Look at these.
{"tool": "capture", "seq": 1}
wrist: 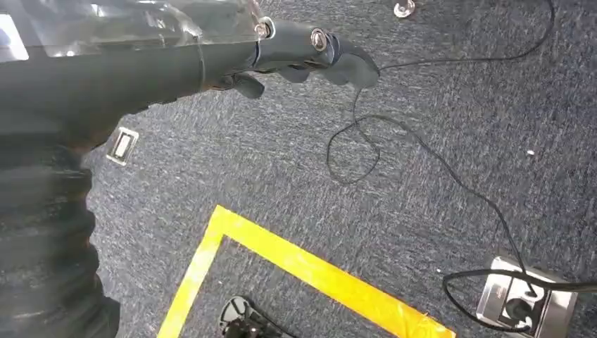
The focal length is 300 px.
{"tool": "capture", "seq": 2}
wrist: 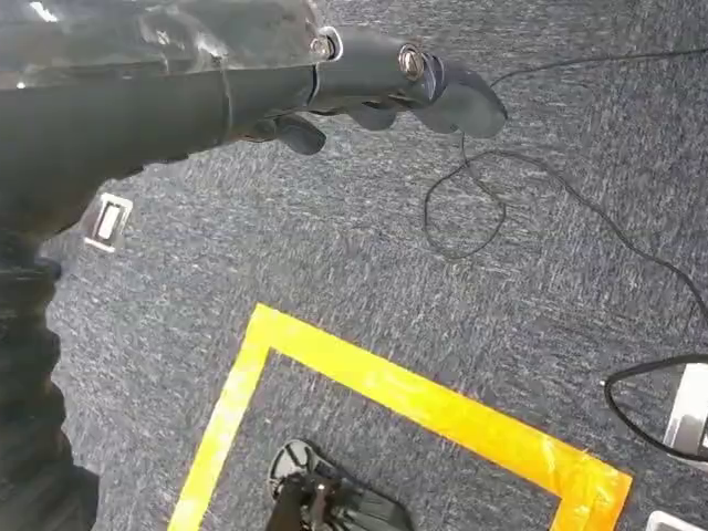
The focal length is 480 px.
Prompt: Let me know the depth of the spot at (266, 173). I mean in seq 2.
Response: Approximately 32.0 in

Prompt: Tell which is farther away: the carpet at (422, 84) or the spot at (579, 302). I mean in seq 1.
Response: The carpet at (422, 84)

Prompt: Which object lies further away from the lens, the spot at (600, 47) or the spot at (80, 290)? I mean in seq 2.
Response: The spot at (80, 290)

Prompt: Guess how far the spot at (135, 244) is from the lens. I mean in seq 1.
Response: Approximately 32.2 in

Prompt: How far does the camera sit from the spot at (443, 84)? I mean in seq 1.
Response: Approximately 23.5 in

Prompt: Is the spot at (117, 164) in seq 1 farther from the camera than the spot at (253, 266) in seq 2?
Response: Yep

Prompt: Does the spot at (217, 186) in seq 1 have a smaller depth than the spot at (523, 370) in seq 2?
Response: Nope

